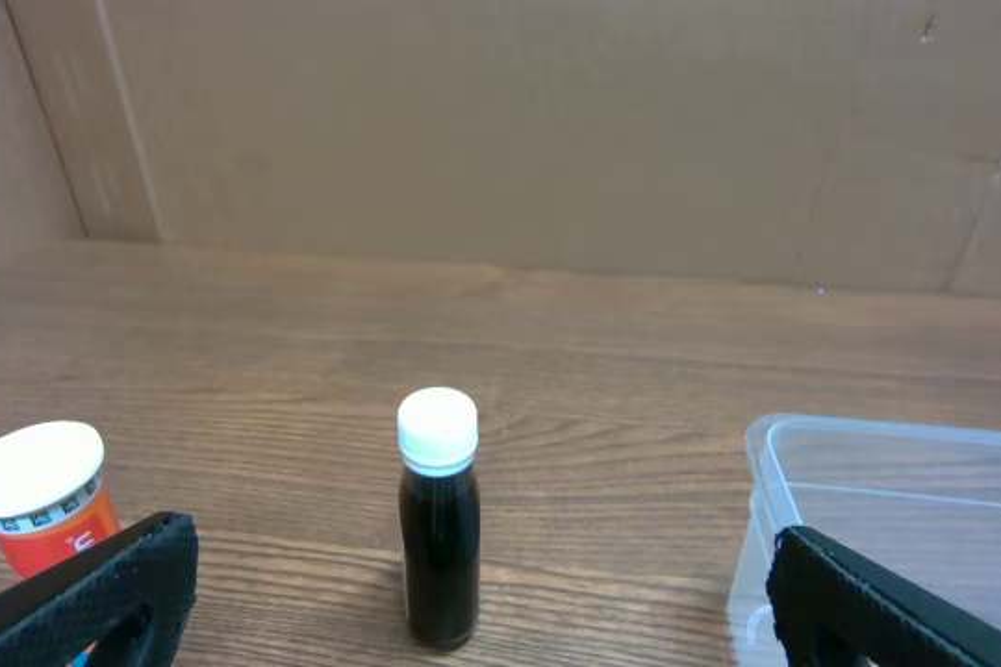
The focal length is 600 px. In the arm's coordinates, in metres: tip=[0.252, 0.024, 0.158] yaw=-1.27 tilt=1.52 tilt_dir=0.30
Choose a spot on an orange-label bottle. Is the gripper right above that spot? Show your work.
Orange-label bottle: at (45, 525)
Where the gripper would land: below the image
Gap right in the image ≈ -0.125 m
Gap up in the image ≈ 0.057 m
Image right, in the arm's axes = (cos(yaw), sin(yaw)) = (cos(-1.27), sin(-1.27)) = (0.296, -0.955)
Image up, in the arm's axes = (-sin(yaw), cos(yaw)) = (0.955, 0.296)
Move = gap right * image right + gap up * image up = -0.125 * (0.296, -0.955) + 0.057 * (0.955, 0.296) = (0.017, 0.136) m
Goal = tip + move = (0.252, 0.024) + (0.017, 0.136) = (0.269, 0.160) m
Length of the move = sqrt(0.017^2 + 0.136^2) = 0.137 m
Lined up (within 0.02 m)? 0.137 >= 0.02, so no
